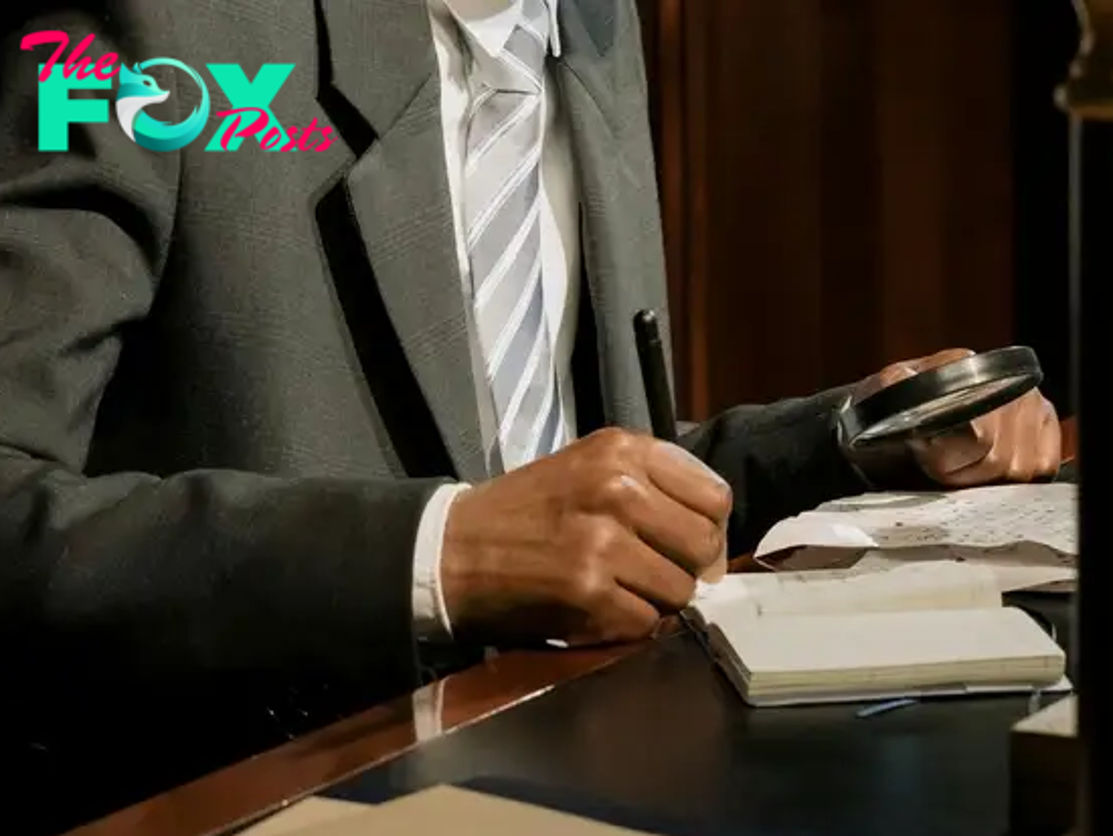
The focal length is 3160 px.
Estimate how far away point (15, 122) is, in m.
1.413
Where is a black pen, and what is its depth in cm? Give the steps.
Location: (654, 375)
Edge pixels: (644, 310), (666, 440)
Span in the image = √((666 − 644)² + (440 − 310)²) = 132 px
Actual span ≈ 6.3 cm
Distance from the camera = focal length × actual span ÷ span in the image = 3160 × 6.3 ÷ 132 = 150.8 cm
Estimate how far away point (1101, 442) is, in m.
0.887
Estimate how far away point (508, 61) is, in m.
1.646
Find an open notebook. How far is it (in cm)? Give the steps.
Location: (873, 636)
Edge pixels: (691, 624), (1063, 652)
Span in the image = √((1063 − 691)² + (652 − 624)²) = 373 px
Actual span ≈ 14.9 cm
Distance from the camera = focal length × actual span ÷ span in the image = 3160 × 14.9 ÷ 373 = 126.2 cm
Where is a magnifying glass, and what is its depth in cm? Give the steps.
Location: (939, 397)
Edge pixels: (840, 432), (1039, 363)
Span in the image = √((1039 − 840)² + (432 − 363)²) = 211 px
Actual span ≈ 10.1 cm
Distance from the camera = focal length × actual span ÷ span in the image = 3160 × 10.1 ÷ 211 = 151.3 cm
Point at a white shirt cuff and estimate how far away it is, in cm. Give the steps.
Location: (430, 569)
Edge pixels: (425, 642), (442, 486)
Span in the image = √((442 − 425)² + (642 − 486)²) = 157 px
Actual span ≈ 6.5 cm
Distance from the camera = focal length × actual span ÷ span in the image = 3160 × 6.5 ÷ 157 = 130.8 cm
